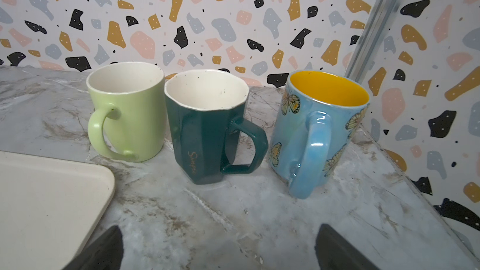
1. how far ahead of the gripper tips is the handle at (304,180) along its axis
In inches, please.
3.1 inches
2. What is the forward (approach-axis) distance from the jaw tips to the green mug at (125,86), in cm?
18.7 centimeters
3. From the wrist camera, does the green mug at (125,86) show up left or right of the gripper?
Left
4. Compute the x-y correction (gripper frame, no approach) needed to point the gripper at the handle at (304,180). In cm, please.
7.6 centimeters to the right, 3.9 centimeters down
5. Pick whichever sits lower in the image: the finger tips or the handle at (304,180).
The finger tips
